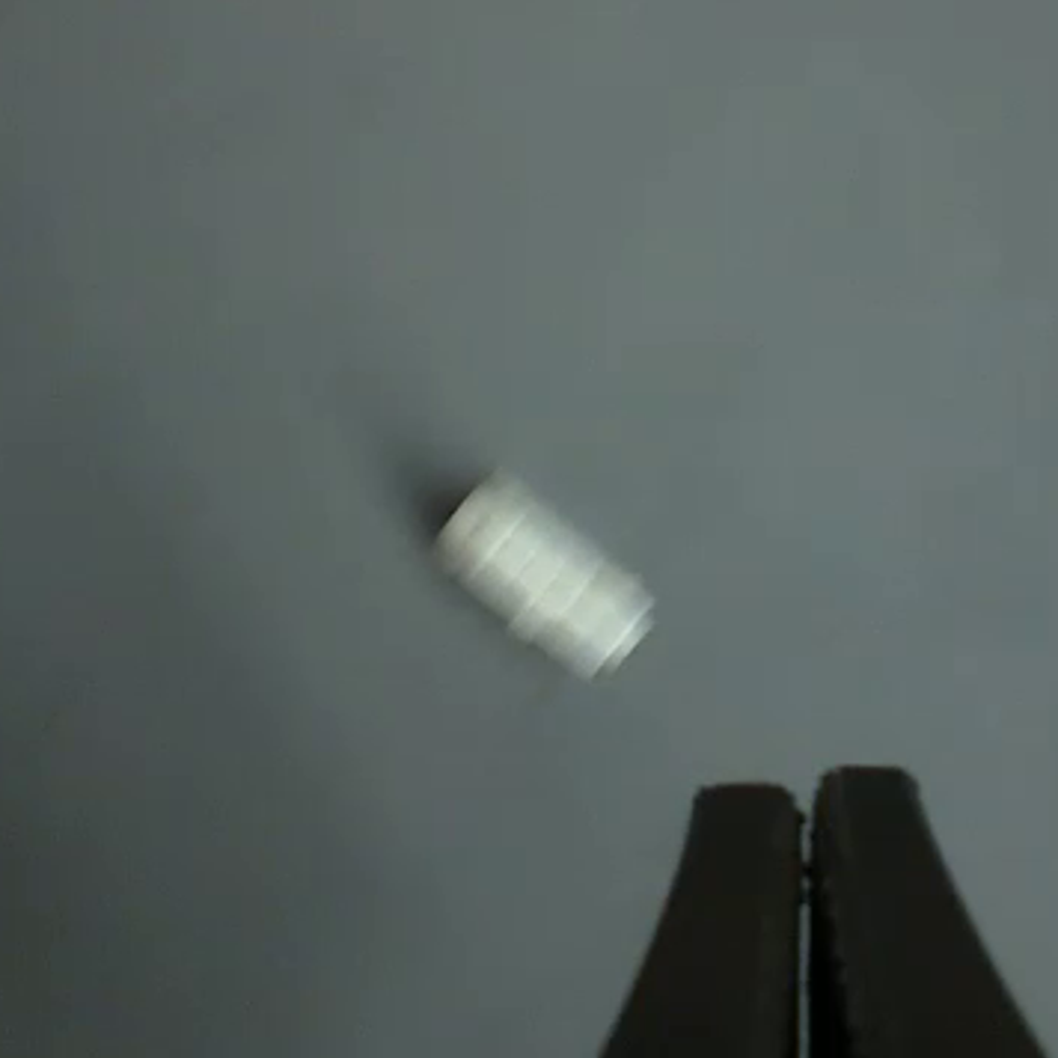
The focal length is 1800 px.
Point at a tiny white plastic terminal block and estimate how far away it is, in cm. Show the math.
Pixel: (527, 566)
Opposite edges: (459, 512), (630, 650)
Size in the image = √((630 − 459)² + (650 − 512)²) = 220 px
True size ≈ 3.0 cm
Depth = focal length × true size ÷ size in the image = 1800 × 3.0 ÷ 220 = 24.5 cm
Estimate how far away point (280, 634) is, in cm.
25.1
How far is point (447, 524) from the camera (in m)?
0.256
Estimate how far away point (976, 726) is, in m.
0.285
